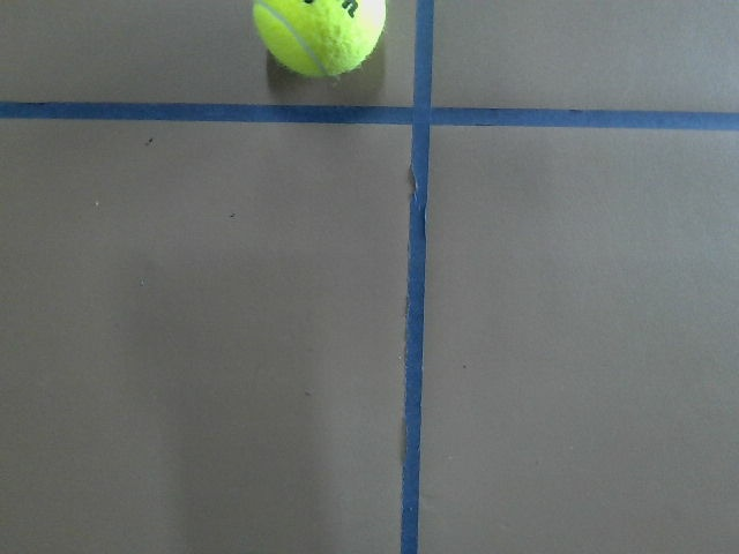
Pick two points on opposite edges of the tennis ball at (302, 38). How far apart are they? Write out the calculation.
Real span ≈ 6.0 cm
Endpoints: (261, 38), (379, 38)
Span in the image = 379 - 261 = 118 px
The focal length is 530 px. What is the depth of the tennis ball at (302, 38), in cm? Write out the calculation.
Distance = focal length · real span / span in the image = 530 · 6.0 / 118 = 26.9 cm
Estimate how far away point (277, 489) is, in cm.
32.5
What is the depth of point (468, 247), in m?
0.315
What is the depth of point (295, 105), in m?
0.313
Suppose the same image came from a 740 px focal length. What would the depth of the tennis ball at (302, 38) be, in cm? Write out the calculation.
Distance = focal length · real span / span in the image = 740 · 6.0 / 118 = 37.6 cm
